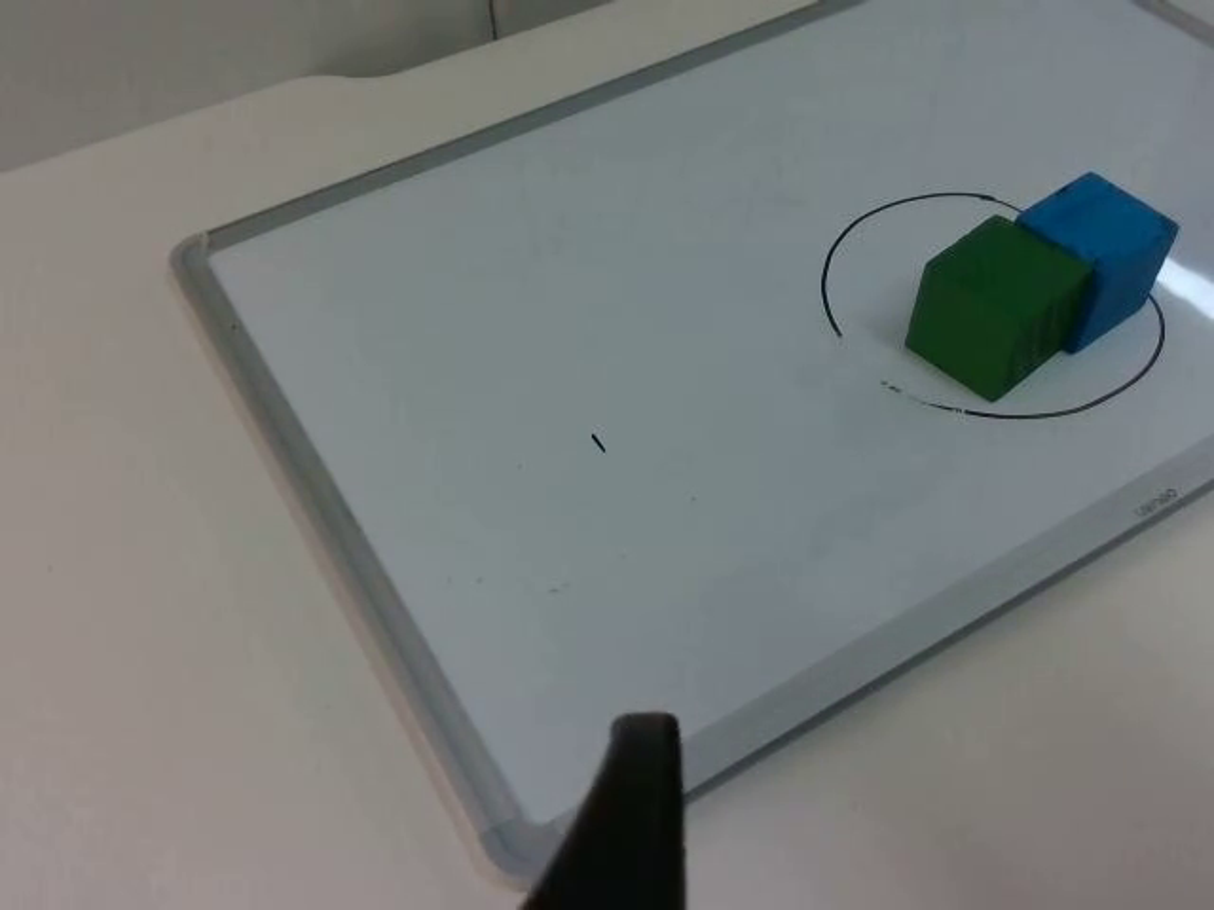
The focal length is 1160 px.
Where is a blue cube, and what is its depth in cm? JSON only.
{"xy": [1093, 218], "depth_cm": 50.8}
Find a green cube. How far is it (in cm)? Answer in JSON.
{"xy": [1000, 294], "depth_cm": 48.4}
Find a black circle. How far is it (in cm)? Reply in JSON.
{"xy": [924, 198], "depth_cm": 60.3}
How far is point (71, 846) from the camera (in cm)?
40.1
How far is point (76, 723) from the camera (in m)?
0.432
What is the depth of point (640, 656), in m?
0.438
